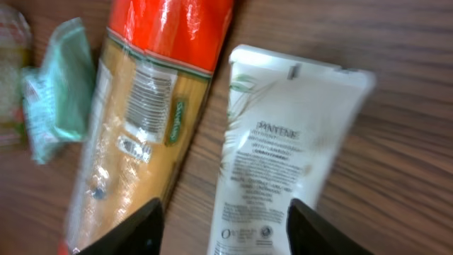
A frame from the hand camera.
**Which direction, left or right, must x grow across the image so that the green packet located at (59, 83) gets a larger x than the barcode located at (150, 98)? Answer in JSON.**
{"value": "left"}

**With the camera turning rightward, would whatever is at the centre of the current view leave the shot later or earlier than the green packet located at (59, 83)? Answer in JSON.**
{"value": "later"}

